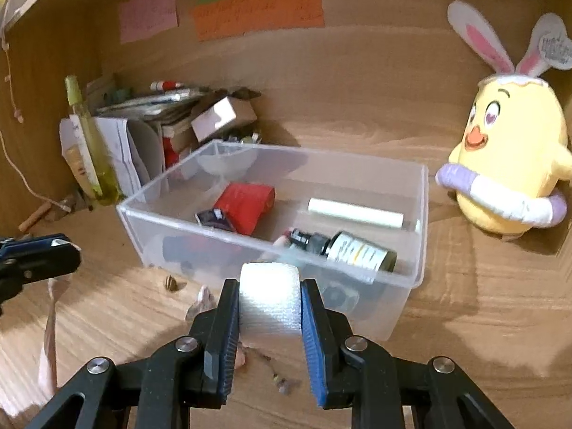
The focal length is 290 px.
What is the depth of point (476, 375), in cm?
14.7
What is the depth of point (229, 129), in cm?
41.0
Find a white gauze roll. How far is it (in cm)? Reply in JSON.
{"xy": [270, 286], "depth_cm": 11.6}
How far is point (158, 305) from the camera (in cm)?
25.0
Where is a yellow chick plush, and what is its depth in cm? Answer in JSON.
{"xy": [508, 163], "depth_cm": 19.6}
